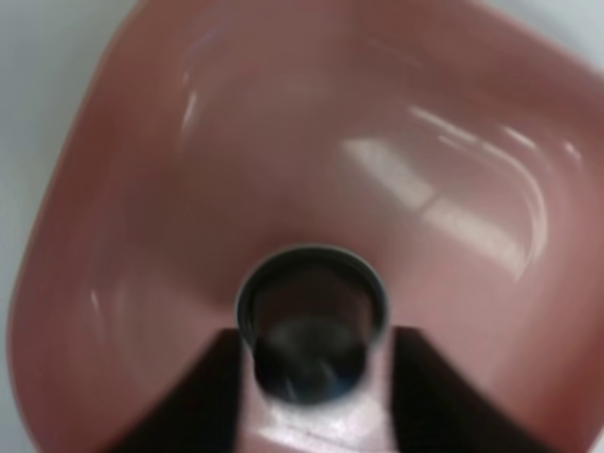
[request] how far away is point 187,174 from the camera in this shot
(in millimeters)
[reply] Approx. 136 millimeters
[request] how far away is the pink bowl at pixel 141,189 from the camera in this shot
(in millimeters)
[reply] Approx. 136 millimeters
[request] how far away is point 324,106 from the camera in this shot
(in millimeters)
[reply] Approx. 134 millimeters
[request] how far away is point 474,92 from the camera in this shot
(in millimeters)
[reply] Approx. 135 millimeters
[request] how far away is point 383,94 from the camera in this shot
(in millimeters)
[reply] Approx. 134 millimeters
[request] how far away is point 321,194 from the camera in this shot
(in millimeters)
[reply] Approx. 138 millimeters
